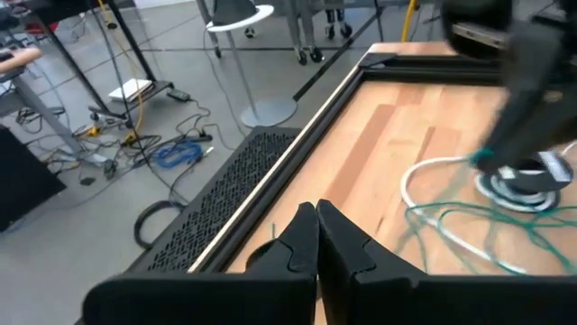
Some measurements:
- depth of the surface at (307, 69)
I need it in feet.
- 8.0 feet
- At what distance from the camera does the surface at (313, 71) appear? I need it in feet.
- 7.8 feet
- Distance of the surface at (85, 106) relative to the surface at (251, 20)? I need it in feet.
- 7.3 feet
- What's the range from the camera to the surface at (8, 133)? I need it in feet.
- 5.3 feet
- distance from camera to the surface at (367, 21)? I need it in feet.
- 9.5 feet
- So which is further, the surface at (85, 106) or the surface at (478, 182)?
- the surface at (85, 106)
